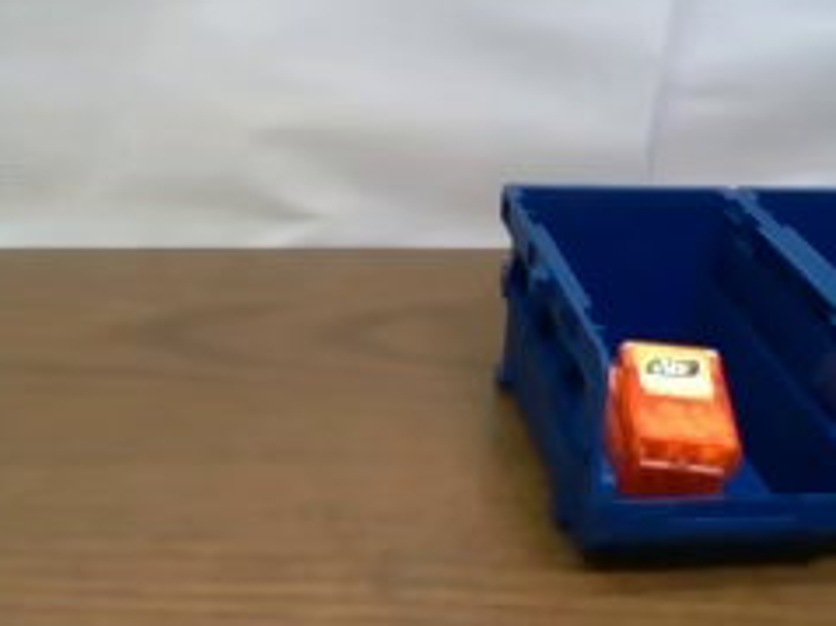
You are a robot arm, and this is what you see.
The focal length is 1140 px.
If the orange candy at 673,421 had to be moved to sit on the centre marker, should it go left or right? Answer: left
Would rotating the camera to the left push the orange candy at 673,421 further from the centre of view? Answer: yes
